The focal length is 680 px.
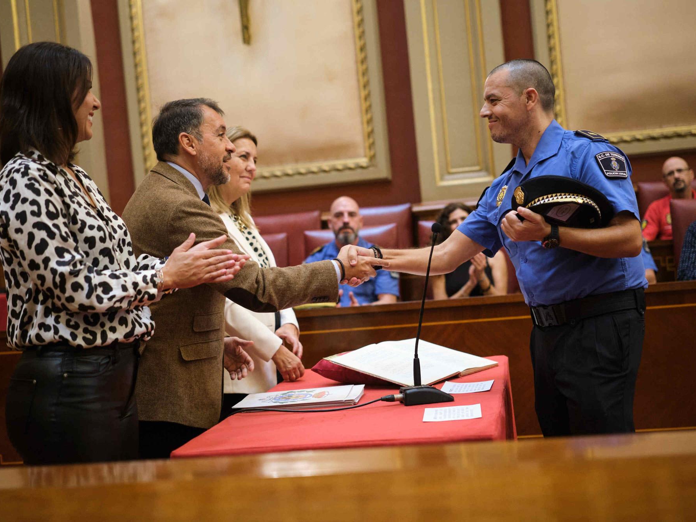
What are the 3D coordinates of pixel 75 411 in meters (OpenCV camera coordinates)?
(-0.55, 0.30, 1.37)

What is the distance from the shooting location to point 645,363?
2.85m

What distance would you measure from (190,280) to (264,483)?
3.21ft

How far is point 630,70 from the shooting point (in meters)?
4.99

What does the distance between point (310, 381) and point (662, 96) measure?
411cm

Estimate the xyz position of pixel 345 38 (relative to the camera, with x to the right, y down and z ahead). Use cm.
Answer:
(-2, -172, 525)

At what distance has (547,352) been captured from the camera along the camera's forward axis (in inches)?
72.1

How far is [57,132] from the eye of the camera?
145 cm

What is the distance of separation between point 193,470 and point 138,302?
880 mm

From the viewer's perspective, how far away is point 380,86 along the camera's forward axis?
522 cm

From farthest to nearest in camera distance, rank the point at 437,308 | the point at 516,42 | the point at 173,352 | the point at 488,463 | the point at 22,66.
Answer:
1. the point at 516,42
2. the point at 437,308
3. the point at 173,352
4. the point at 22,66
5. the point at 488,463

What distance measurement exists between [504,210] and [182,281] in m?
0.97

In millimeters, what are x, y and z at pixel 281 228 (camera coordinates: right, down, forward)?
(-483, -234, 4960)

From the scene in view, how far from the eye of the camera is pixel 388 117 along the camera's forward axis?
529 centimetres

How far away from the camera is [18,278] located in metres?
1.40

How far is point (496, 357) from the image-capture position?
2.14m

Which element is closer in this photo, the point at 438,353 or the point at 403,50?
the point at 438,353

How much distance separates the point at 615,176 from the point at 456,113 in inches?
133

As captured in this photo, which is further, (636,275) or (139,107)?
(139,107)

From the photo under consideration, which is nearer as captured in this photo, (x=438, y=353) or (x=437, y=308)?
(x=438, y=353)

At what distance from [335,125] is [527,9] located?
1.67 metres

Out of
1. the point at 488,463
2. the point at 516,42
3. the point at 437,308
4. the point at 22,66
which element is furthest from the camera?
the point at 516,42

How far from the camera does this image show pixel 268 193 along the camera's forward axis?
5424mm
